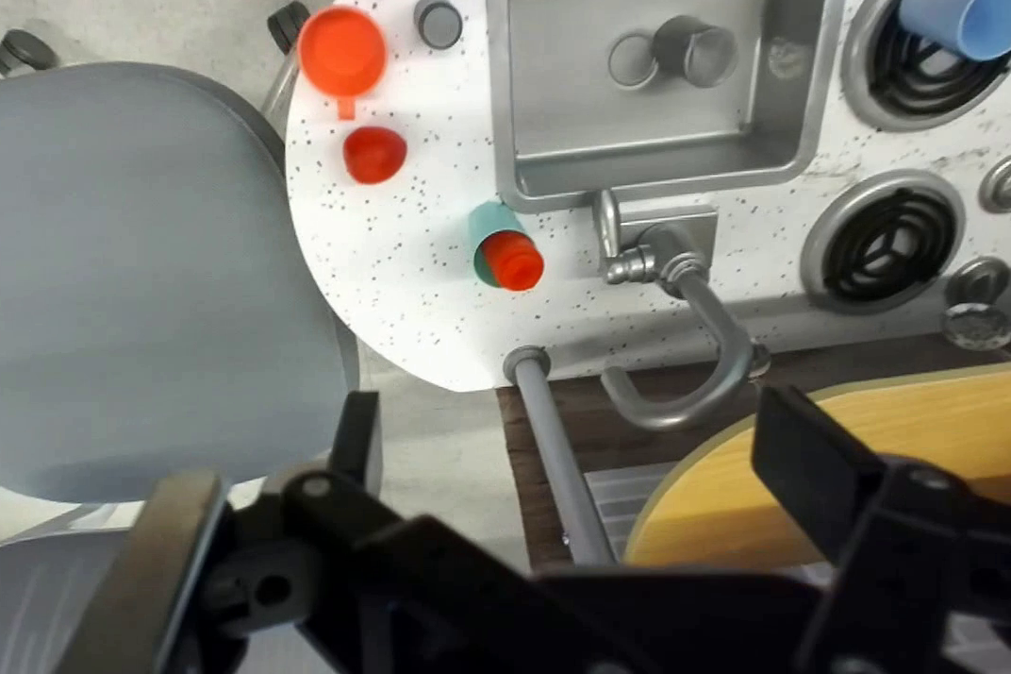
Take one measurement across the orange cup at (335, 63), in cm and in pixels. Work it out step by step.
True size ≈ 5.5 cm
Endpoints: (312, 83), (379, 28)
Size in pixels = √((379 − 312)² + (83 − 28)²) = 87 px
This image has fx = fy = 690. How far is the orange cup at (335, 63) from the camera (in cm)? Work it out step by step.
Distance from the camera = focal length × true size ÷ size in pixels = 690 × 5.5 ÷ 87 = 43.6 cm
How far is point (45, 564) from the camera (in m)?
0.665
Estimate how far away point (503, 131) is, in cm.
51.5
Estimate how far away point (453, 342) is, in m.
0.612
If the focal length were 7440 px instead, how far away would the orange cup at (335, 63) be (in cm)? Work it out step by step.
Distance from the camera = focal length × true size ÷ size in pixels = 7440 × 5.5 ÷ 87 = 470.3 cm
